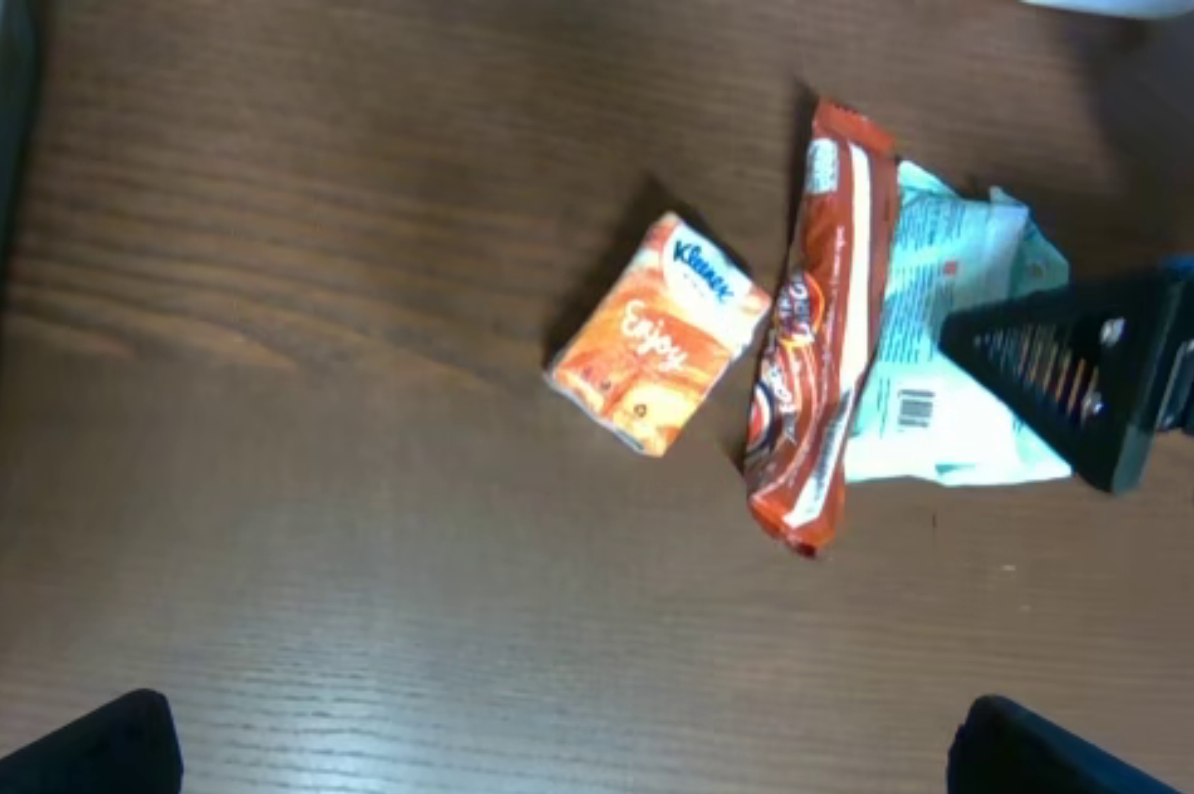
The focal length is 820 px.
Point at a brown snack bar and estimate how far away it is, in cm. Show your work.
Pixel: (830, 300)
Opposite edges: (780, 539), (866, 120)
Apparent size = sqrt((866 - 780)^2 + (539 - 120)^2) = 428 px
Real size: about 16.2 cm
Distance = focal length * real size / apparent size = 820 * 16.2 / 428 = 31.0 cm
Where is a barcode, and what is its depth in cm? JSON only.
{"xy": [913, 398], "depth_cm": 29.6}
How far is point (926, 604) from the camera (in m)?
0.329
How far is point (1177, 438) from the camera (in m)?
0.345
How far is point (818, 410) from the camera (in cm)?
30.4
